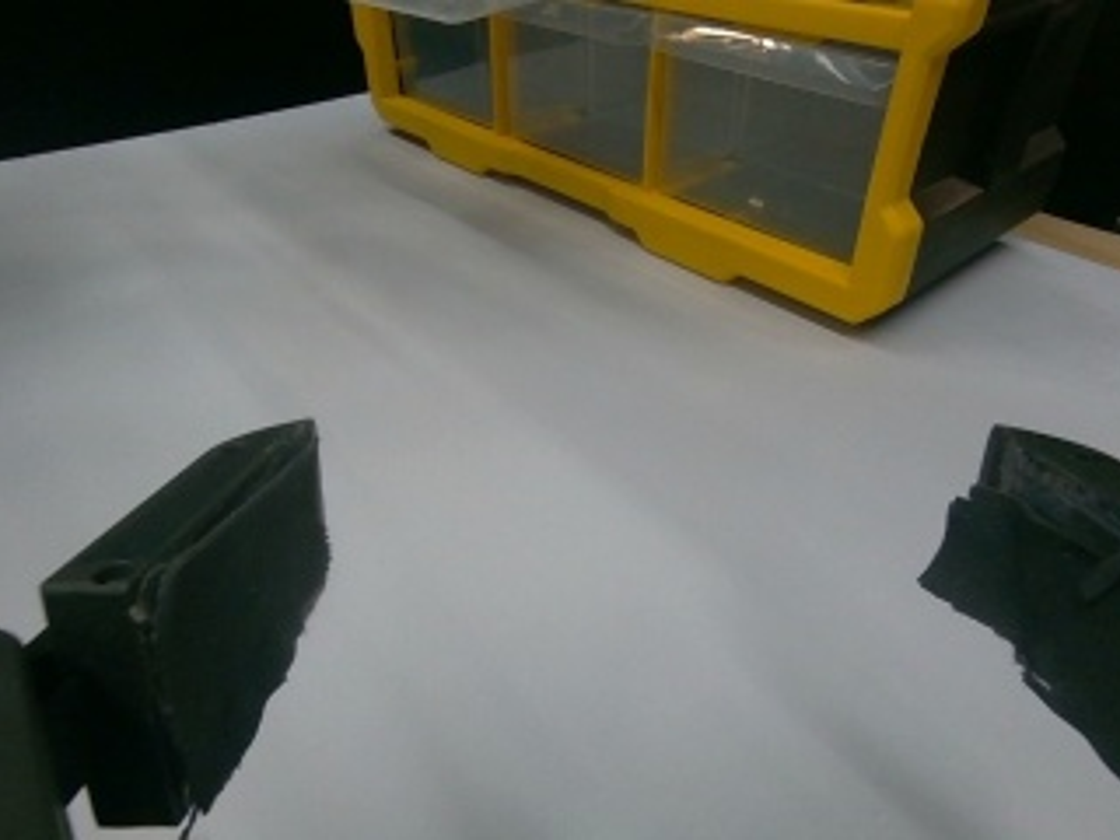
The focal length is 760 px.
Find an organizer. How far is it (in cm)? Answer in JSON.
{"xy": [810, 141], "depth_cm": 29.9}
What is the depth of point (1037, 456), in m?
0.079
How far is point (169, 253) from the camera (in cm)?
39.3
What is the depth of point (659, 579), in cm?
21.5
